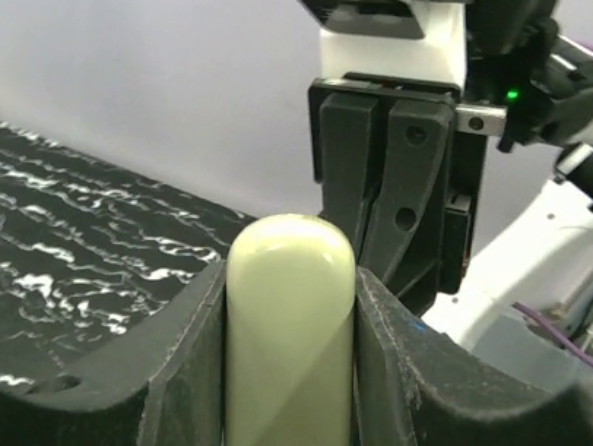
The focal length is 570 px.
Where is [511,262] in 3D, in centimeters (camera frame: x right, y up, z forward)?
(20.3, -3.7, 53.8)

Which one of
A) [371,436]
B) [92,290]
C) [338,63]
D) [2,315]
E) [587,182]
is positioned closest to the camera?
[371,436]

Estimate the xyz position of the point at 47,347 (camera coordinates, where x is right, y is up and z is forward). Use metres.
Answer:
(-0.258, -0.128, 0.594)

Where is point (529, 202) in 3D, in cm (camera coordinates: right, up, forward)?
(31.5, 2.8, 77.0)

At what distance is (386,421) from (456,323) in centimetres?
46.8

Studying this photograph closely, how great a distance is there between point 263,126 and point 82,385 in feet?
2.459

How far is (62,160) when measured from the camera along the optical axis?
835 millimetres

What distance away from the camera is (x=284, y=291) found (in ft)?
0.391

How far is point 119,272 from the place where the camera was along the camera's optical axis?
2.298 ft

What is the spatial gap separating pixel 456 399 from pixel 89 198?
0.788m

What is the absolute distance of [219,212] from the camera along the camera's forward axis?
0.845 metres

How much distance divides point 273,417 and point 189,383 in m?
0.041

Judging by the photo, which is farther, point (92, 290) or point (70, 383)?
point (92, 290)

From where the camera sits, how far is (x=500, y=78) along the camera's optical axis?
30.7 cm

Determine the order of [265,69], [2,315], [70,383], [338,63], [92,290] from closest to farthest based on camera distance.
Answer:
[70,383]
[338,63]
[2,315]
[92,290]
[265,69]

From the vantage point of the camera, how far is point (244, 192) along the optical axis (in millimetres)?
870

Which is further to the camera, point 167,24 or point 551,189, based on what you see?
point 167,24

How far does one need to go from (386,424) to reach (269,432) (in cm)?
4.1

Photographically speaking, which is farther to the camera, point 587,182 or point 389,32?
point 587,182

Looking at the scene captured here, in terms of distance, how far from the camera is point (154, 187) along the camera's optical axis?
2.776 feet

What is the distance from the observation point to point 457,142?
0.239 metres

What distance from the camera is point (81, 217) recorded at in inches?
29.75

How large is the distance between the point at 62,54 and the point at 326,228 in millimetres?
826
